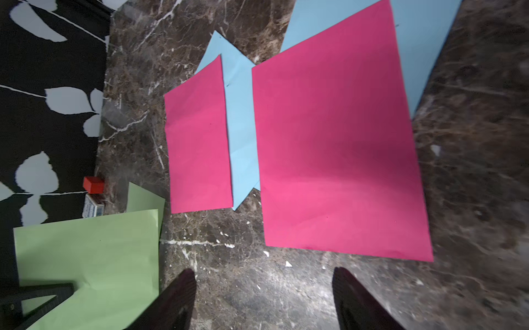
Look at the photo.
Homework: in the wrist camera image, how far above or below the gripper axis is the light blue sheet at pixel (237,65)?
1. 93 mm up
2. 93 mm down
1
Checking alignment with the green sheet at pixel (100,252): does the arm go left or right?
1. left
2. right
1
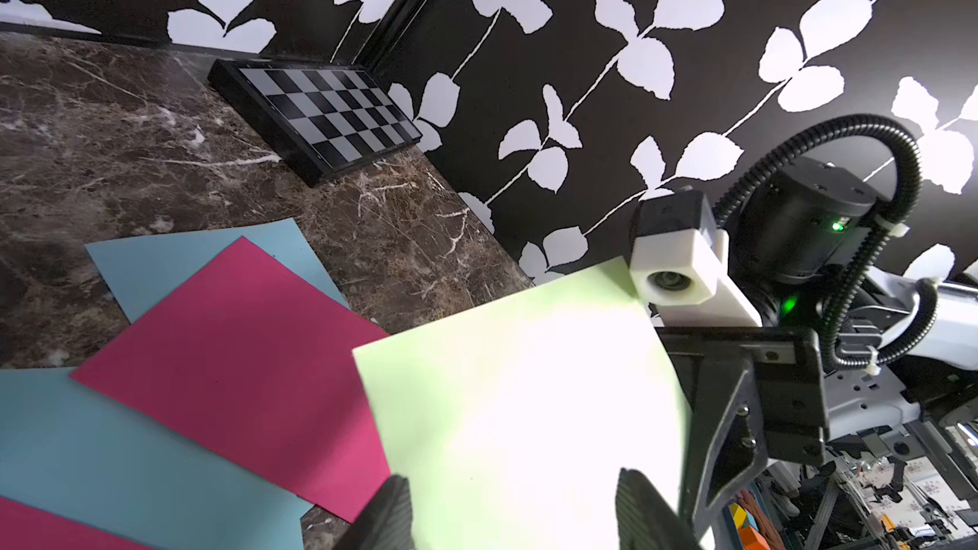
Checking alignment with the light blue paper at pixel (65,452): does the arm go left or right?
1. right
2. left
2
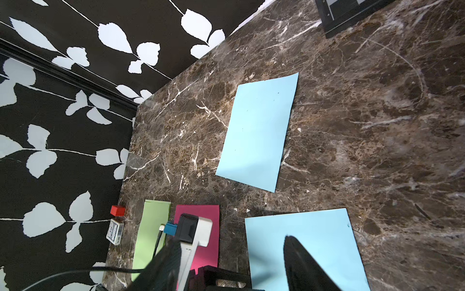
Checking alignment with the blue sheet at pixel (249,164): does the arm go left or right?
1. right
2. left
1
